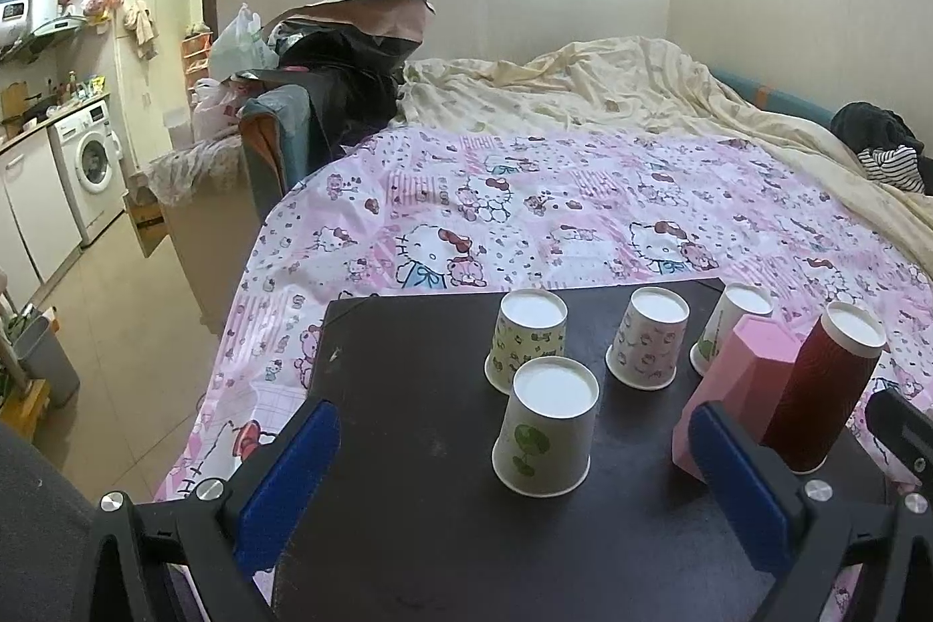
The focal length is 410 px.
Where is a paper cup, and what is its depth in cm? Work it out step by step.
Location: (542, 450)
Endpoints: (503, 421), (592, 432)
Apparent span = √((592 − 503)² + (432 − 421)²) = 90 px
Real span ≈ 5.5 cm
Distance = focal length × real span / apparent span = 410 × 5.5 / 90 = 25.1 cm
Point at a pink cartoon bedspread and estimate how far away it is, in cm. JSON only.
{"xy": [427, 209], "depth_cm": 62.3}
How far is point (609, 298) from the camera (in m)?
0.469
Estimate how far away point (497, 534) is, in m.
0.234
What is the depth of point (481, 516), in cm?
24.5
